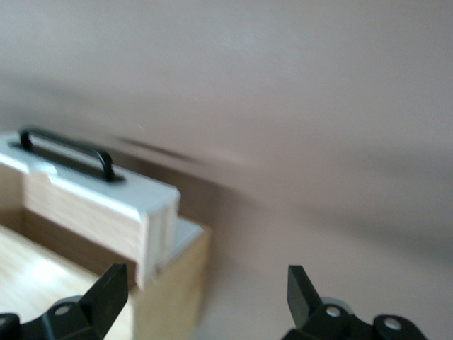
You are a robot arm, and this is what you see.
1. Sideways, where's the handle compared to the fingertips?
Left 168 millimeters.
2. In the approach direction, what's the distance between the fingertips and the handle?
193 millimeters.
